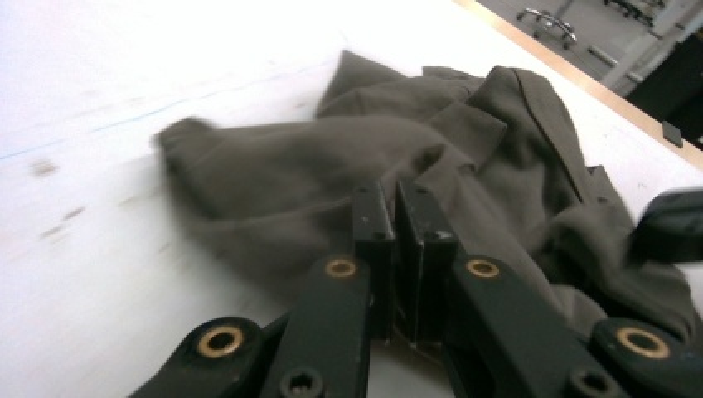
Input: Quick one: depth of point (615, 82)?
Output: 77.1 inches
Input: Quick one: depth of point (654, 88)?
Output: 55.2 inches
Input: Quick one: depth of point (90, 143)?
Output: 5.5 inches
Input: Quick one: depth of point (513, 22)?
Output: 95.8 inches
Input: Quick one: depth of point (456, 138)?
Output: 6.3 inches
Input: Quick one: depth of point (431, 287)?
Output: 3.0 inches
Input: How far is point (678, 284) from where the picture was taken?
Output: 4.7 inches
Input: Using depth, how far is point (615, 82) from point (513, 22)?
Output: 32.1 inches
